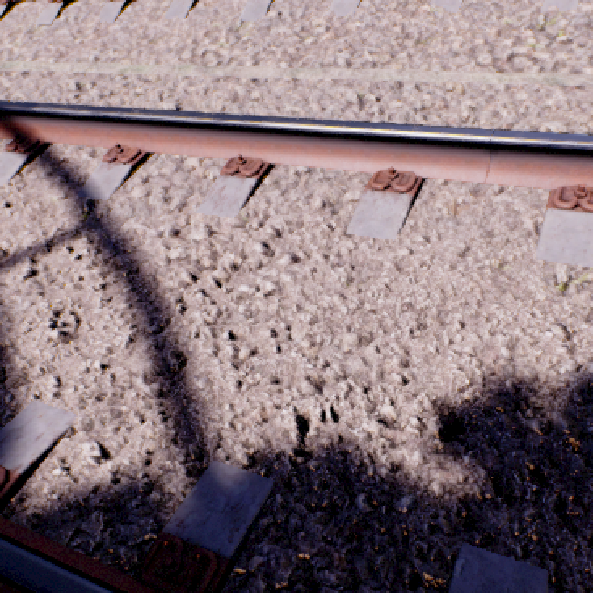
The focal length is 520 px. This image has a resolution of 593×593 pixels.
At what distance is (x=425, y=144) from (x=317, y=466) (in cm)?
151

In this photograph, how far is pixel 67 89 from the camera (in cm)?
428

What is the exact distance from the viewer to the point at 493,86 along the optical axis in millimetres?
3147

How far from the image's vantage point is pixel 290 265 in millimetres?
2207

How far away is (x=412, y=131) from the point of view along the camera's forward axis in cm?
231

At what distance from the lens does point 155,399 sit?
1.84 metres

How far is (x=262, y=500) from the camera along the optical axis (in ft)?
4.79

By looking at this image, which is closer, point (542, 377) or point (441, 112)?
point (542, 377)

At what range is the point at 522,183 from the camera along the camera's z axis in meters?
2.17

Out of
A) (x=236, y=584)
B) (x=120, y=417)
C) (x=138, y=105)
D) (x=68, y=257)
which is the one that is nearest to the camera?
(x=236, y=584)

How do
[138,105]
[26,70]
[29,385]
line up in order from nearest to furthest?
[29,385]
[138,105]
[26,70]

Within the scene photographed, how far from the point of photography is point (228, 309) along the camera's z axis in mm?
2095

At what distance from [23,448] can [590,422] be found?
5.94 ft

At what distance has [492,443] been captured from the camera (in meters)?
1.44

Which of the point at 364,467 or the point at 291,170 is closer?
the point at 364,467

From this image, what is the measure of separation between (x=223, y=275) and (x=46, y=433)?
2.95ft

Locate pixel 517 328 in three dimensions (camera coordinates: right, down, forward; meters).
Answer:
(0.77, 0.12, 1.72)

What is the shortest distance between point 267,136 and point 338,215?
0.63 m

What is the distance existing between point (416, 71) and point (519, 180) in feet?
5.71

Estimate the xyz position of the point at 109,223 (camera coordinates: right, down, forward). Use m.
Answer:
(-0.91, -0.34, 2.72)

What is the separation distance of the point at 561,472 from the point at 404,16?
3607mm

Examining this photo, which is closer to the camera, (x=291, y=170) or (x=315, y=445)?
(x=315, y=445)

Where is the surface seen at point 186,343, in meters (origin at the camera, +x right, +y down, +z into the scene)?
(-0.41, 0.19, 2.01)
